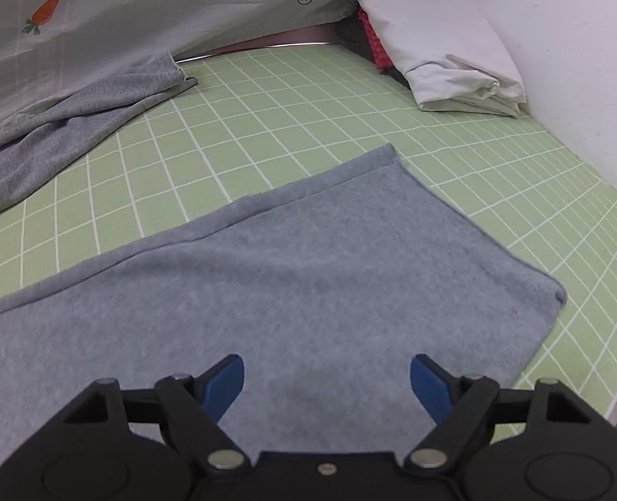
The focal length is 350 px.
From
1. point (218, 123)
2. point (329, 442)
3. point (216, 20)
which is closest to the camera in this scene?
point (329, 442)

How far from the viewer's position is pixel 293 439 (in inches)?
6.66

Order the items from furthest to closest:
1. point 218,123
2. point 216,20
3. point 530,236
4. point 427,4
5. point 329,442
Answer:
point 427,4
point 216,20
point 218,123
point 530,236
point 329,442

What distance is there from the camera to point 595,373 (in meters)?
0.210

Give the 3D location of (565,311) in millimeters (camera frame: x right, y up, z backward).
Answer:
(235, -53, -250)

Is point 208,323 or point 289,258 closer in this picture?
point 208,323

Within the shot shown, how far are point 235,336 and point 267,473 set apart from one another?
159 millimetres

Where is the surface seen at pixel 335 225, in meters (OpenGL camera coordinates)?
(0.021, 0.019, -0.271)

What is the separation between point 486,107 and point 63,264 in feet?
1.945

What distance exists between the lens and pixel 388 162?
335mm

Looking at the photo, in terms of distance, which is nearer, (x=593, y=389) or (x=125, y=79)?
(x=593, y=389)

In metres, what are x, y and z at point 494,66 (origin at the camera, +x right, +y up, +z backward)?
(0.293, 0.304, -0.443)

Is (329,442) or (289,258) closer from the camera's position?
(329,442)

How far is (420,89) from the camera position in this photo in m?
0.428

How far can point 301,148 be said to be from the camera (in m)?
0.341

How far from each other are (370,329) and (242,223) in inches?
4.85

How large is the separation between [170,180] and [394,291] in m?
0.215

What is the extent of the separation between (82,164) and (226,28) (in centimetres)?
32.1

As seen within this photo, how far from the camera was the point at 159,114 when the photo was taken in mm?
367

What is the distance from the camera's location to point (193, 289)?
21.9 cm

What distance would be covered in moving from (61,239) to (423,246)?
0.304m

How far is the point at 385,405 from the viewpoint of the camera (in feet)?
0.605

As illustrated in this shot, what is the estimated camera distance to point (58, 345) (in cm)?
18.0
